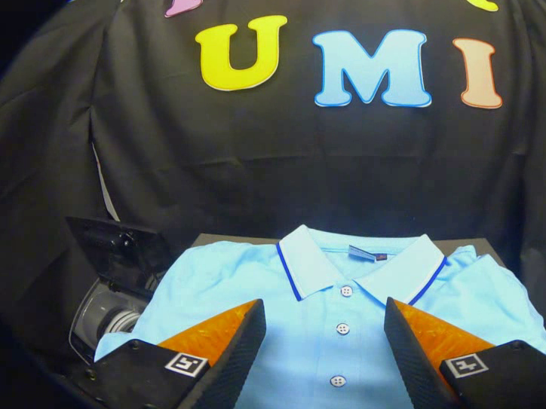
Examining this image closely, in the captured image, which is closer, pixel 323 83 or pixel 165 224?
pixel 323 83

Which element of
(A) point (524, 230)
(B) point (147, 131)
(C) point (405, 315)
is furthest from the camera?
(B) point (147, 131)

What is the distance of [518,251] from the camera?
526 mm

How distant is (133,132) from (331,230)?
2.872 ft

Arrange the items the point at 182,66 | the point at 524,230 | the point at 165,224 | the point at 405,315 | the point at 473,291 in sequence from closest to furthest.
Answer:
the point at 405,315 < the point at 473,291 < the point at 524,230 < the point at 182,66 < the point at 165,224

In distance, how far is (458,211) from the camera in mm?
687

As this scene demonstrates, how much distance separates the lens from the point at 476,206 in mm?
653

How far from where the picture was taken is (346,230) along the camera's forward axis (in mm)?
865

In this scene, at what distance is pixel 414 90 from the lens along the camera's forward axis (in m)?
0.568

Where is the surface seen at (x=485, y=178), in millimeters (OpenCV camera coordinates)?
(699, -107, 598)

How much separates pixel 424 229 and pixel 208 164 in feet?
2.712

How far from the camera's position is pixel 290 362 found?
0.134 metres

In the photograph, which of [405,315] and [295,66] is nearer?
[405,315]

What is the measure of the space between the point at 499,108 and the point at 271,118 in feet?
2.490

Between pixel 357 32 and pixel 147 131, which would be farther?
pixel 147 131

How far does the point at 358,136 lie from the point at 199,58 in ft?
2.131

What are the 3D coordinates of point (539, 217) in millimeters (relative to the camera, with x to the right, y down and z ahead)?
(811, 43, 423)

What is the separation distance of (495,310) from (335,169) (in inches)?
27.53

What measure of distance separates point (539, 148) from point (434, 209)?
46.5cm

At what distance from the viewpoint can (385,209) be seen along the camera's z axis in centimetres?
78.3

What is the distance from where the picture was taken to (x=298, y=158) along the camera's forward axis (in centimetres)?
79.6

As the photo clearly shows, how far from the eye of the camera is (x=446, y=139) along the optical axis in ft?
1.968

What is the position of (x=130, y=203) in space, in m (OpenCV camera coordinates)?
(-0.607, -0.006, 0.915)
